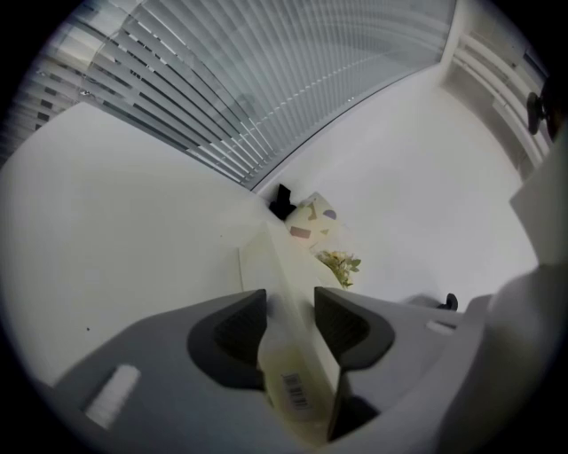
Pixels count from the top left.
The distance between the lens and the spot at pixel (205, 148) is 285 mm.
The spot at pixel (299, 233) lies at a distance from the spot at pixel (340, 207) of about 282 mm.
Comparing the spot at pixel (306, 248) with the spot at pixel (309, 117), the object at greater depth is the spot at pixel (306, 248).
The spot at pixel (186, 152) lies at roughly 259 mm from the camera.
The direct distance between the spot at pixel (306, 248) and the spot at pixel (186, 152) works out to 512 mm.
